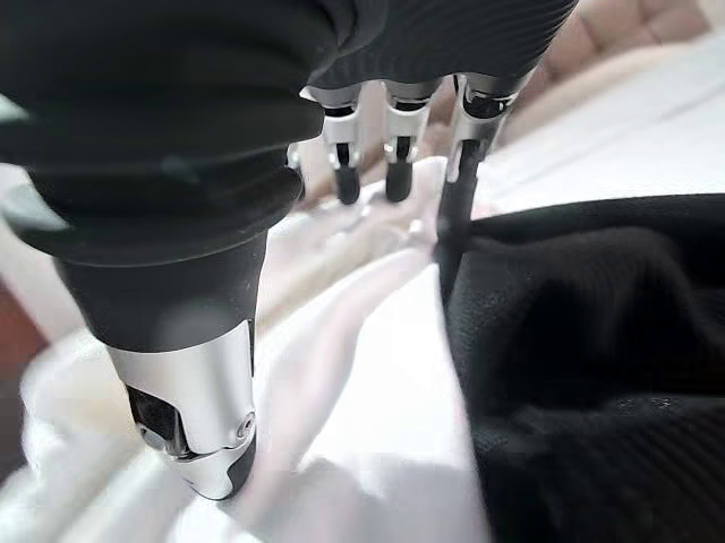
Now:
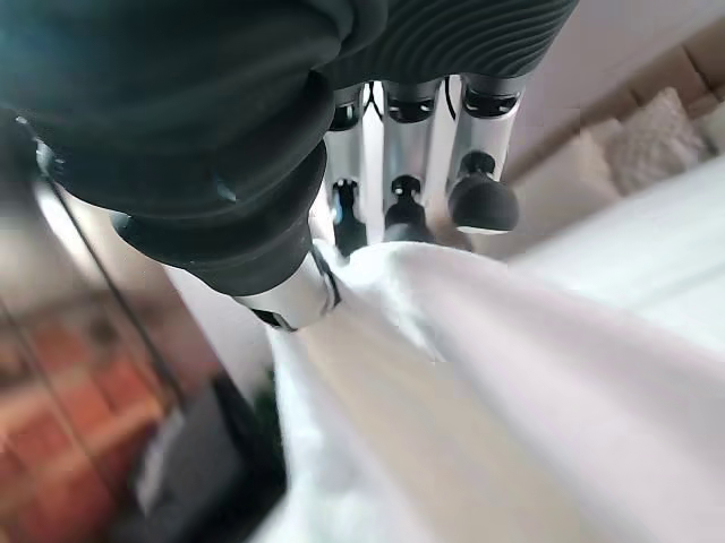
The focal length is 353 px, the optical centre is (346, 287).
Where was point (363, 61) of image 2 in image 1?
on the gripper
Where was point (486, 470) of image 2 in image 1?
out of view
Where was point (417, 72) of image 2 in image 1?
on the gripper
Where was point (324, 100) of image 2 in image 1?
on the gripper
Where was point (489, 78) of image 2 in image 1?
on the gripper
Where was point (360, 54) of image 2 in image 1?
on the gripper
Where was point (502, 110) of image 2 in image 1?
on the gripper
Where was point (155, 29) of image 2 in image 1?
on the gripper
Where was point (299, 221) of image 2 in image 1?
on the gripper
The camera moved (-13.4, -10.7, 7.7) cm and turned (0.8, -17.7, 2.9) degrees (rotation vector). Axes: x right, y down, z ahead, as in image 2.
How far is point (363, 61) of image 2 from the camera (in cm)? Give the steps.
In image 1: it moves with the camera, so can't triangulate
Depth ≈ 9.0 cm
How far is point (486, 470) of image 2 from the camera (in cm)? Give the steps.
In image 1: out of view, so can't triangulate
Depth ≈ 9.3 cm
